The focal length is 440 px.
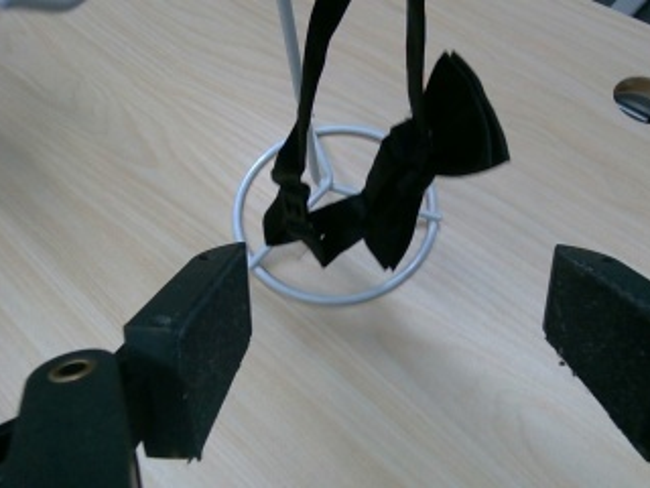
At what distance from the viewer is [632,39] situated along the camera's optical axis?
34.6cm

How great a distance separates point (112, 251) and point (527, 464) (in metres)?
0.279

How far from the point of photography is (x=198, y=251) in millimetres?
293

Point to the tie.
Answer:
(407, 173)

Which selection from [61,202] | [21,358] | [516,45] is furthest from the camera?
[516,45]

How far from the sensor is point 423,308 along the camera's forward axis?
261mm

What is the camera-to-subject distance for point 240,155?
0.325m

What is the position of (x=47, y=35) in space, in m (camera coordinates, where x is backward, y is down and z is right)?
(-0.409, -0.185, -0.245)

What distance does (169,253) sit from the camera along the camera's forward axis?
0.967 ft

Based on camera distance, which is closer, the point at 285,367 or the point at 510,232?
the point at 285,367

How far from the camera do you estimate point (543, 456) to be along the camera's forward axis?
0.220 meters

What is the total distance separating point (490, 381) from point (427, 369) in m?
0.035

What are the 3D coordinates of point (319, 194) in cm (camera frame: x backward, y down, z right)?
(-29.7, -3.3, -0.3)

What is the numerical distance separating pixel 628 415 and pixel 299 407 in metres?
0.193

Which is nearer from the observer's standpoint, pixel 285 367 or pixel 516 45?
pixel 285 367

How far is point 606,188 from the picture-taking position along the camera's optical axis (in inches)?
11.31

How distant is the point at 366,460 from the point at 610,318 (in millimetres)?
184

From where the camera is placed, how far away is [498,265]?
26.9 centimetres
